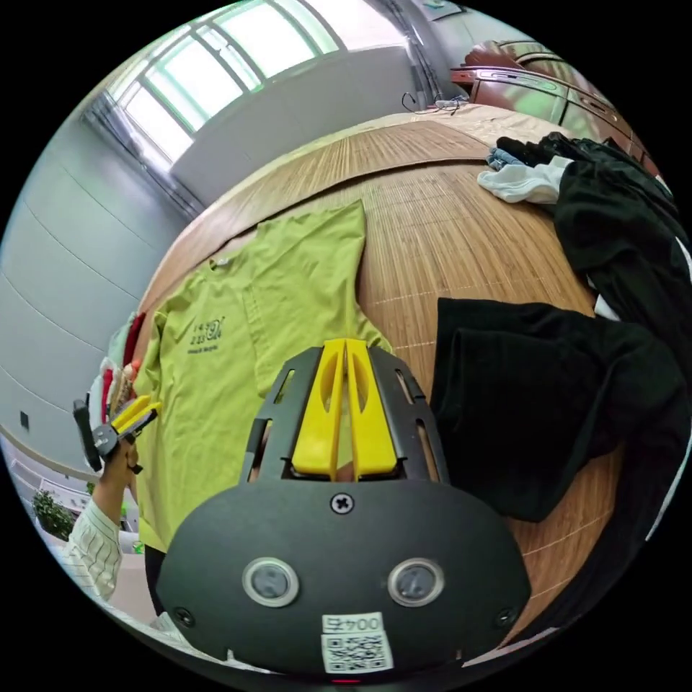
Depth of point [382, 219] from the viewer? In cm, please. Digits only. 23.0
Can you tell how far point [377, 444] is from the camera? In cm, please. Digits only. 6.5
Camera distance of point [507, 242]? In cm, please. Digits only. 16.0
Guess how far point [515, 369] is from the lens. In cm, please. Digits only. 7.9
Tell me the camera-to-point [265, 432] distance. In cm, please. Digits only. 7.0
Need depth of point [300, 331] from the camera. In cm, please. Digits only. 20.1
